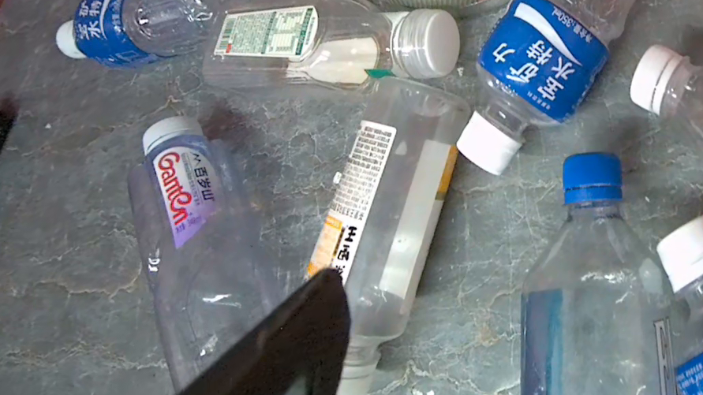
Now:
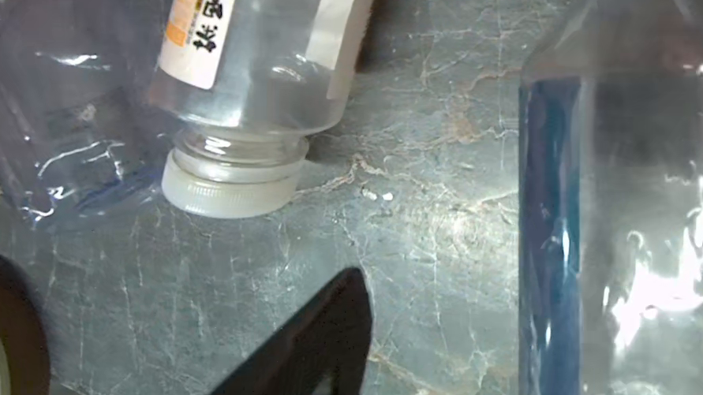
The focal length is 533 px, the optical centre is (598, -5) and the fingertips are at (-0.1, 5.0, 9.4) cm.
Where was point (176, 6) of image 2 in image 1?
[317, 254]
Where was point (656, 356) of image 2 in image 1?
out of view
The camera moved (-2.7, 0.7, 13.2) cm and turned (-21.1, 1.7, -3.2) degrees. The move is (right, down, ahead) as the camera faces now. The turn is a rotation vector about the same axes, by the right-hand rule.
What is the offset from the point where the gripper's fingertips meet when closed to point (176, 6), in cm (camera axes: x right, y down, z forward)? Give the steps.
In image 1: (317, 254)
Lens distortion: small
With the camera's turn undone = (317, 254) rotated by (21.1, -1.7, 3.2) degrees = (316, 27)
Disparity in x = 316 - 176 = 140 px
Pixels from centre = 316 - 598 = -282 px
Depth = (focal length * move right - pixels from centre * move ahead) / disparity = (533 * (-2.7) - (-282) * 13.2) / 140 = (-1439.1 - (-3722.4)) / 140 = 2283.3 / 140 = 16.3 cm
Right of the camera = (x - centre x) * depth / focal length = (176 - 598) * 16.3 / 533 = -12.9 cm
Down from the camera = (y - centre y) * depth / focal length = (6 - (-5)) * 16.3 / 533 = 0.3 cm
From the fingertips = (right, down, depth) - fingertips = (-12.9, 0.3, 16.3) - (-0.1, 5.0, 9.4) = (-12.8, -4.7, 6.9) cm
Between the fingers? no
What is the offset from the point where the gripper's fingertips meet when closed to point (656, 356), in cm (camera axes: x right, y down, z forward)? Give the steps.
In image 1: out of view, so can't triangulate
Estimated depth ≈ 11.7 cm
Right of the camera ≈ 1.3 cm
Down from the camera ≈ 7.4 cm
From the fingertips = (right, down, depth) - fingertips = (1.3, 7.4, 11.7) - (-0.1, 5.0, 9.4) = (1.4, 2.4, 2.3) cm
Between the fingers? no
